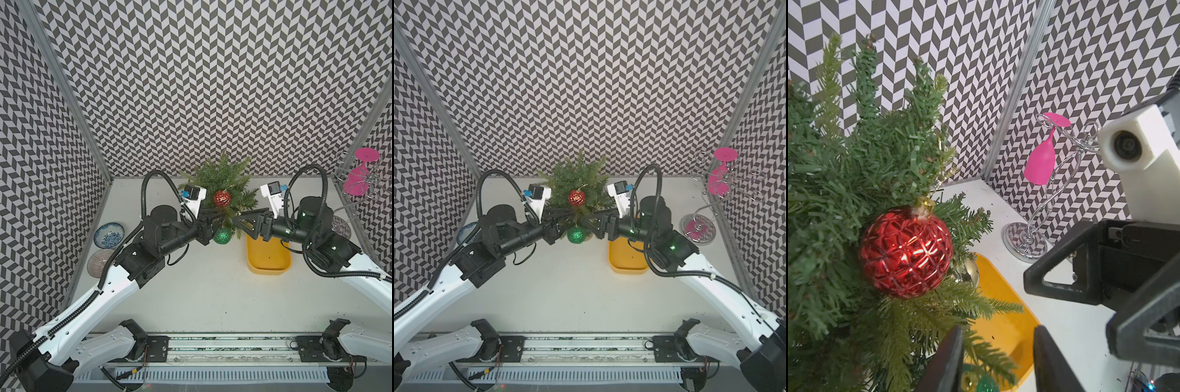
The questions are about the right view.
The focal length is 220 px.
[INFO] end effector move to the red ornament at [907, 251] (L/R, U/D, F/B): 1.6 inches to the left; 0.5 inches up; 1.4 inches forward
